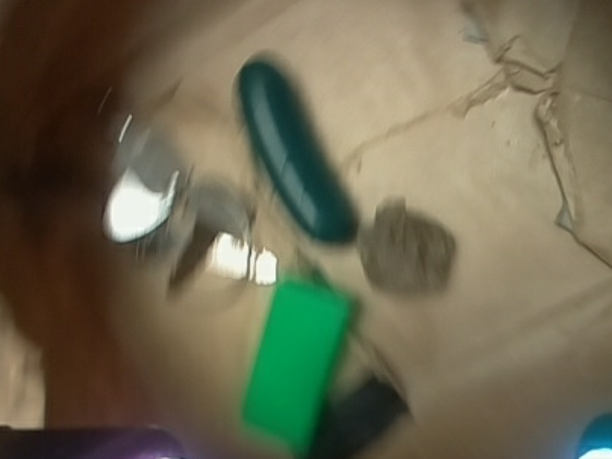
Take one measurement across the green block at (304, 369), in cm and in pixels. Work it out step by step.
True size ≈ 3.1 cm
Edge pixels: (257, 356), (331, 378)
Size in the image = sqrt((331 - 257)^2 + (378 - 356)^2) = 77 px
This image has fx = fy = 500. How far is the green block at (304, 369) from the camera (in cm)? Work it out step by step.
Depth = focal length * true size / size in the image = 500 * 3.1 / 77 = 20.1 cm
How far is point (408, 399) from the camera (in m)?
0.207
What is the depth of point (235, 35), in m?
0.192
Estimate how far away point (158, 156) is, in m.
0.201
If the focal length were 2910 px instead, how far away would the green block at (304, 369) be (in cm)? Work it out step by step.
Depth = focal length * true size / size in the image = 2910 * 3.1 / 77 = 117.2 cm
